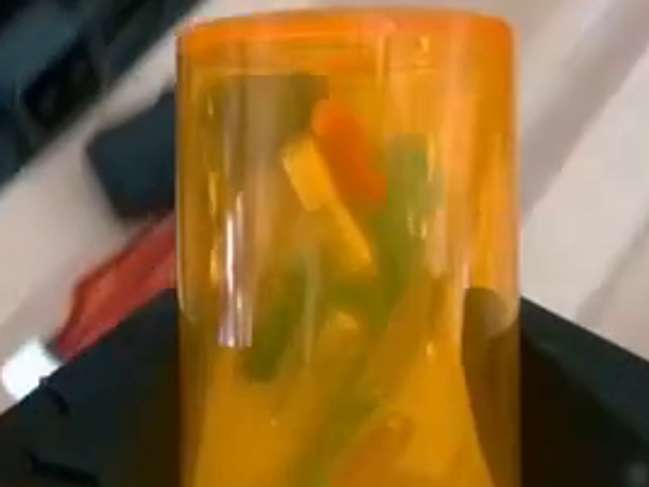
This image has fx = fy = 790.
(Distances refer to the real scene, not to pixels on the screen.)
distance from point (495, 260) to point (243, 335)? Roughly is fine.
They're about 28 mm apart.
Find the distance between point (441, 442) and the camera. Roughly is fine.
It's roughly 81 mm from the lens.
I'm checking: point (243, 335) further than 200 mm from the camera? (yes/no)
no
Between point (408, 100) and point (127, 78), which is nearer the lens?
I'd say point (408, 100).
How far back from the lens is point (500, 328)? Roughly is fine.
Somewhere near 86 mm.
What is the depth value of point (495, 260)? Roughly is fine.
Around 86 mm.
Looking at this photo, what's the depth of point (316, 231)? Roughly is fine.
79 mm or so.
